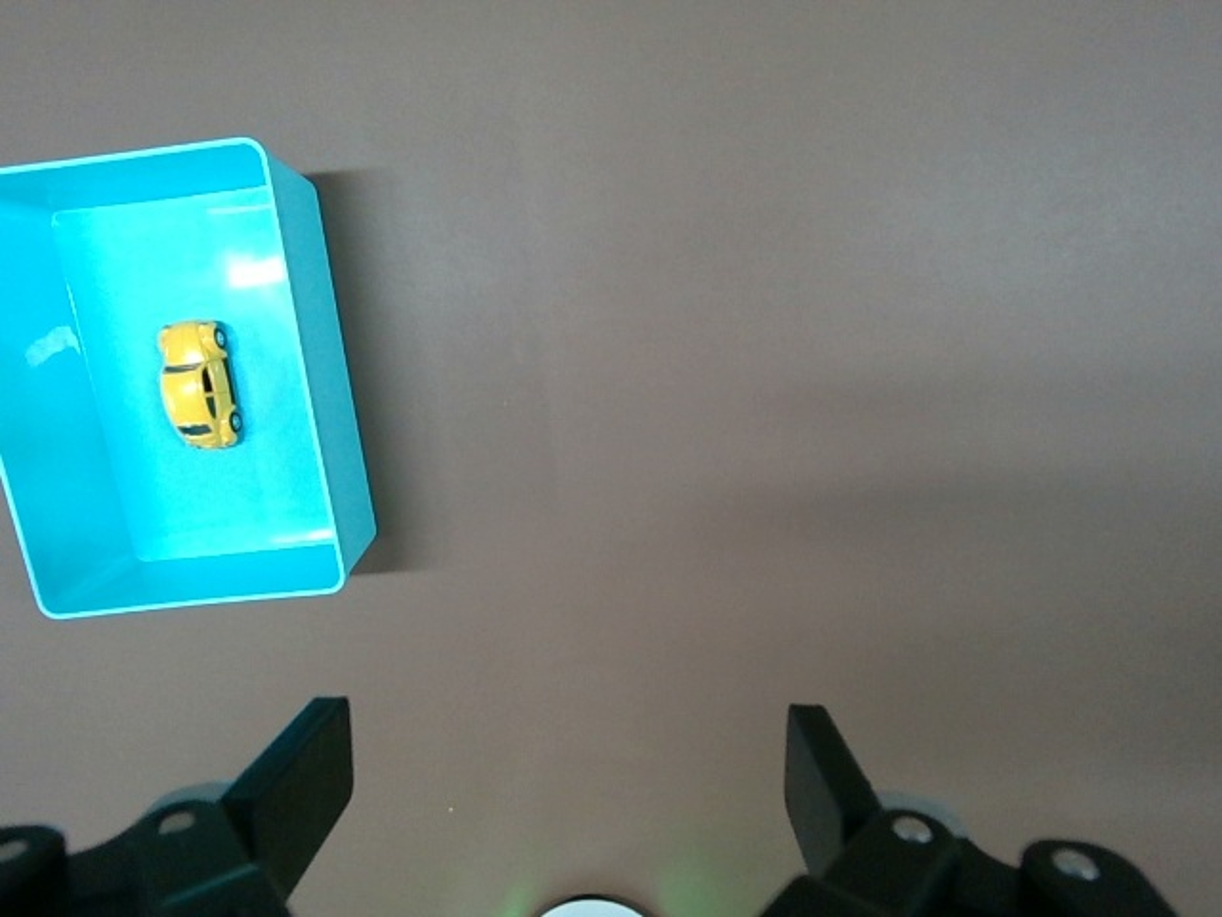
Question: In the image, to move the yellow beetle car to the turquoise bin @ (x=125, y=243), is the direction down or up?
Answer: Up

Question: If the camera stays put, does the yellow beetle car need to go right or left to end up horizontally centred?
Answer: Right

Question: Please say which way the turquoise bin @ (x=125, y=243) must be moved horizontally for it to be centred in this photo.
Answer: Right

